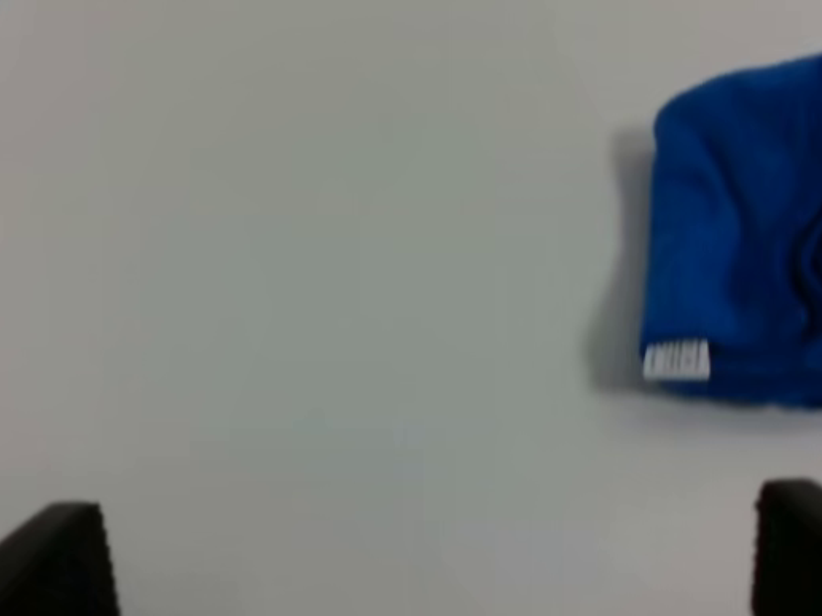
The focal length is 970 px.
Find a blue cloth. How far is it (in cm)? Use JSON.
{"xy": [765, 239], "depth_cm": 38.9}
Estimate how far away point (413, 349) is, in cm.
43.3
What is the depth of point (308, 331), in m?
0.447
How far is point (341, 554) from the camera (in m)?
0.386
